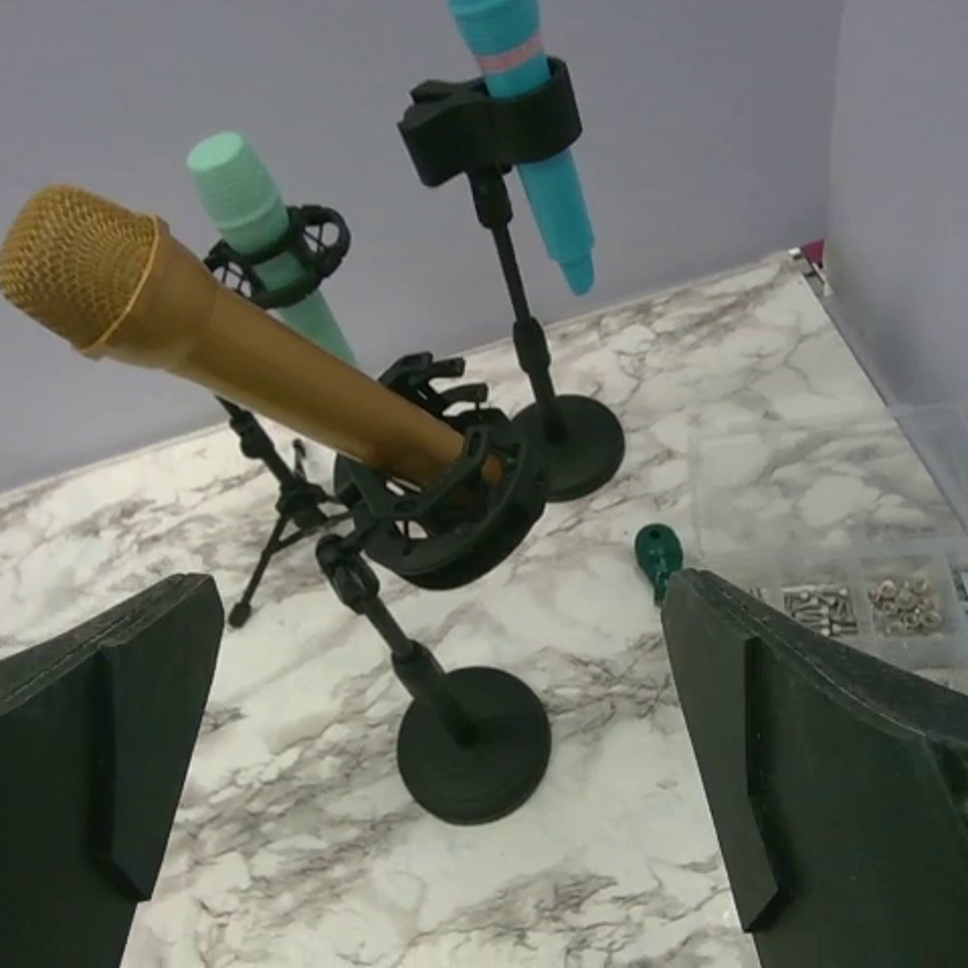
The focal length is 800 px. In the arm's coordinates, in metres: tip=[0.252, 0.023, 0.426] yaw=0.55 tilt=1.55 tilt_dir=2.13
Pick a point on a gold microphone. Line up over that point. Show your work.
Gold microphone: at (223, 332)
Where the gripper would land: (656, 946)
Gap right in the picture ≈ -0.083 m
Gap up in the picture ≈ 0.123 m
Picture right, in the arm's axes = (cos(yaw), sin(yaw)) = (cos(0.55), sin(0.55)) = (0.853, 0.523)
Picture up, in the arm's axes = (-sin(yaw), cos(yaw)) = (-0.523, 0.853)
Move = gap right × picture right + gap up × picture up = -0.083 × (0.853, 0.523) + 0.123 × (-0.523, 0.853) = (-0.135, 0.062) m
New position = tip + move = (0.252, 0.023) + (-0.135, 0.062) = (0.117, 0.085) m
Distance to move = √((-0.135)² + 0.062²) = 0.149 m
Lined up before moving (within 0.02 m)? 0.149 ≥ 0.02, so no
